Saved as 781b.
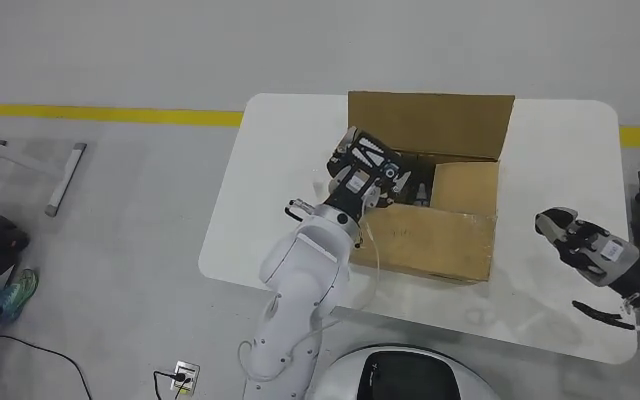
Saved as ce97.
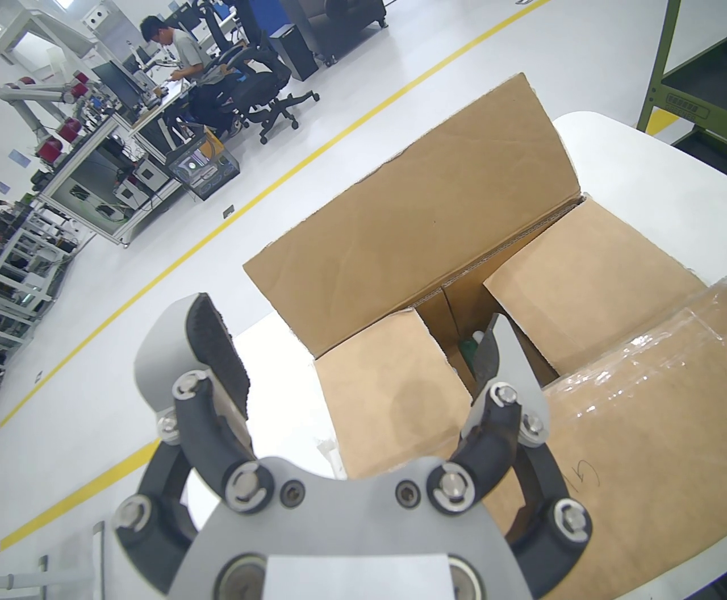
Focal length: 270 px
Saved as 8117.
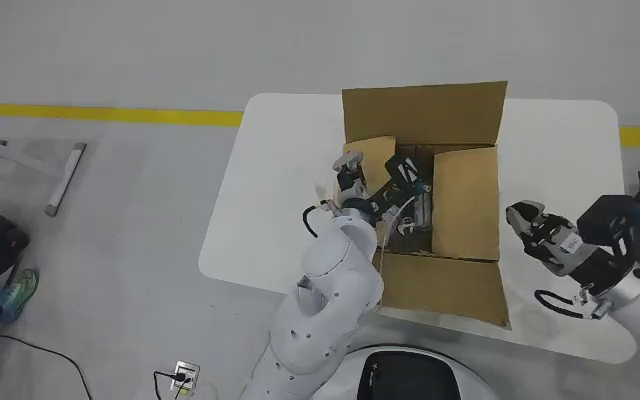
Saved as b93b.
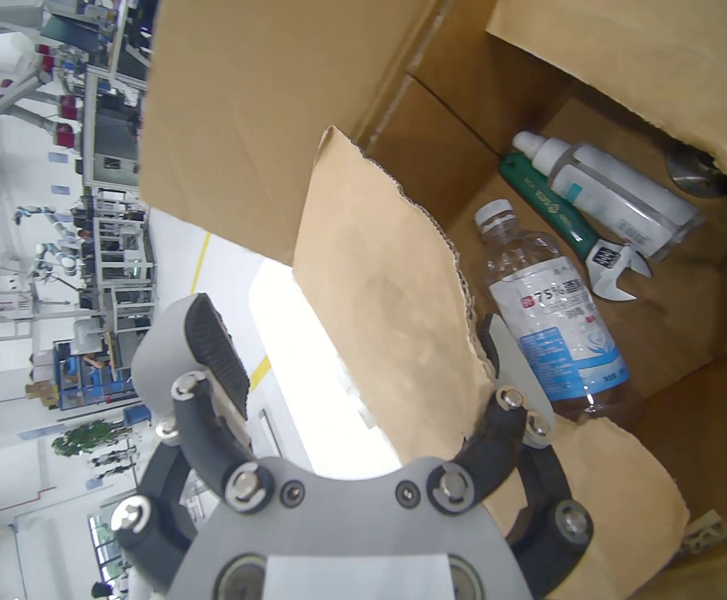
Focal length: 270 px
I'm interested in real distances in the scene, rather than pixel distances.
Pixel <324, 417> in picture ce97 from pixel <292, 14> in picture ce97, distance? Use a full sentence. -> distance from pixel <324, 417> in picture ce97 to pixel <292, 14> in picture ce97 is roughly 366 centimetres
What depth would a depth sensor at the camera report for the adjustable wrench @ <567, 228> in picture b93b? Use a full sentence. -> From the lens, the adjustable wrench @ <567, 228> in picture b93b is about 22 centimetres away.
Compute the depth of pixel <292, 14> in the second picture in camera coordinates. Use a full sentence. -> The estimated depth of pixel <292, 14> in the second picture from the camera is 245 centimetres.
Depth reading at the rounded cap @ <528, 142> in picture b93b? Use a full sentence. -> The rounded cap @ <528, 142> in picture b93b is at a depth of 21 centimetres.
